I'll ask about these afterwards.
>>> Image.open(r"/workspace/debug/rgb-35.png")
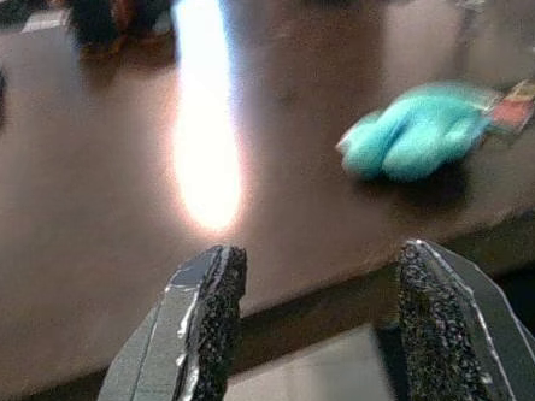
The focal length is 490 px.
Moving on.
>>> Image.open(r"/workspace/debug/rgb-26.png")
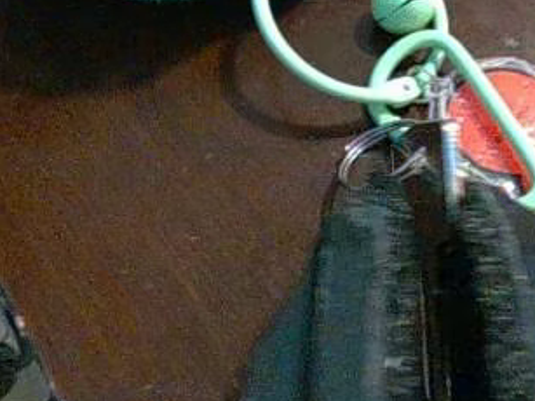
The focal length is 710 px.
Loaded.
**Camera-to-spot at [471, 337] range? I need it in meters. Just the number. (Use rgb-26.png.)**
0.075

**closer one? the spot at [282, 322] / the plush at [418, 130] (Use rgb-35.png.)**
spot at [282, 322]

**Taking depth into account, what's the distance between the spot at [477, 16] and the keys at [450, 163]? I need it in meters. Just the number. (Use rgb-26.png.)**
0.067

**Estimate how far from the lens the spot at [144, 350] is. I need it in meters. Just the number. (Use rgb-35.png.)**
0.076

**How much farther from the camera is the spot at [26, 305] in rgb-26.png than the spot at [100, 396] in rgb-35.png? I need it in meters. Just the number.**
0.067

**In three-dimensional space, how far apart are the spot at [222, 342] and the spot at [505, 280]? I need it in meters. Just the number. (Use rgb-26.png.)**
0.067

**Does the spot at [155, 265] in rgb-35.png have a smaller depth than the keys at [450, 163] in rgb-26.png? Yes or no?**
no

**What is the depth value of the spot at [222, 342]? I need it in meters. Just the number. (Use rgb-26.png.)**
0.131

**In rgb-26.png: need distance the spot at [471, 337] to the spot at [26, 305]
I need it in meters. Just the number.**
0.090

